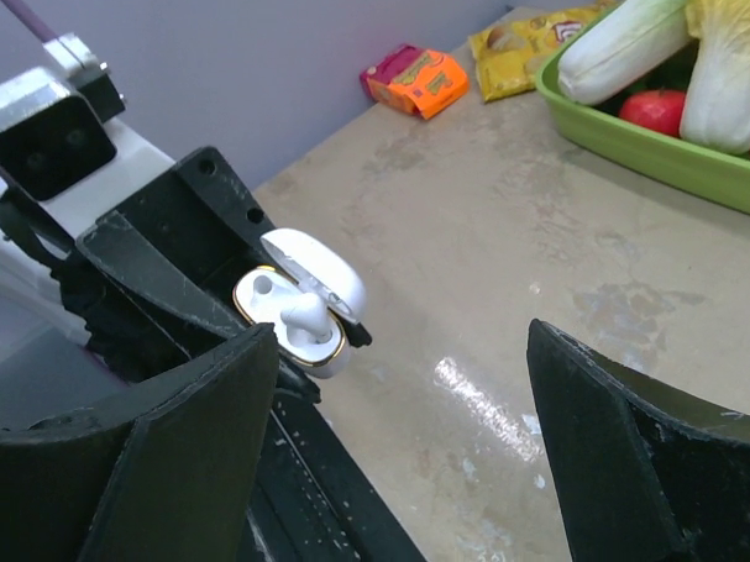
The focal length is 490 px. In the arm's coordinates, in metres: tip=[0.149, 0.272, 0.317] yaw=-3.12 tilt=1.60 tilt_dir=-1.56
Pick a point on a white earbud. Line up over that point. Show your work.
White earbud: pixel (305, 314)
Spot straight below the gripper: (515, 550)
Offset right in the picture ≈ -0.040 m
Offset up in the picture ≈ 0.021 m
Picture right, in the arm's axes = (cos(yaw), sin(yaw)) = (cos(-3.12), sin(-3.12)) = (-1.000, -0.022)
Picture up, in the arm's axes = (-sin(yaw), cos(yaw)) = (0.022, -1.000)
Move = offset right × picture right + offset up × picture up = -0.040 × (-1.000, -0.022) + 0.021 × (0.022, -1.000) = (0.040, -0.020) m
Target = tip + move = (0.149, 0.272) + (0.040, -0.020) = (0.189, 0.252) m
Distance to move = √(0.040² + (-0.020)²) = 0.045 m
Lined up before moving (within 0.02 m)? 0.045 ≥ 0.02, so no
